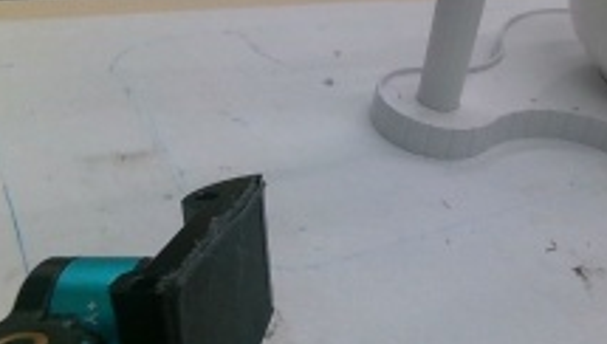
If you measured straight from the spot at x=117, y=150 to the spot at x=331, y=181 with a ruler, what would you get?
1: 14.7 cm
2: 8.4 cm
2: 8.4 cm
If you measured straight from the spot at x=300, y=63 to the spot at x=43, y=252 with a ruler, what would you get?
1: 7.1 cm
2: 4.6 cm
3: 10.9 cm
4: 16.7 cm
4: 16.7 cm
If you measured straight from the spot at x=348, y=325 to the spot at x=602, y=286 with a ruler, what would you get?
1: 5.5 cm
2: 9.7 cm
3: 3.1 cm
2: 9.7 cm
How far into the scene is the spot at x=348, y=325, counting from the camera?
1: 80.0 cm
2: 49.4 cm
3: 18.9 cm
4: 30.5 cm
3: 18.9 cm
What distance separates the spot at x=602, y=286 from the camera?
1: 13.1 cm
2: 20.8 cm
2: 20.8 cm
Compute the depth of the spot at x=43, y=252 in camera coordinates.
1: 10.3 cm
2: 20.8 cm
2: 20.8 cm
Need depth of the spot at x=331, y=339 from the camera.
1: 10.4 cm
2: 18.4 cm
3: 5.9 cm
2: 18.4 cm
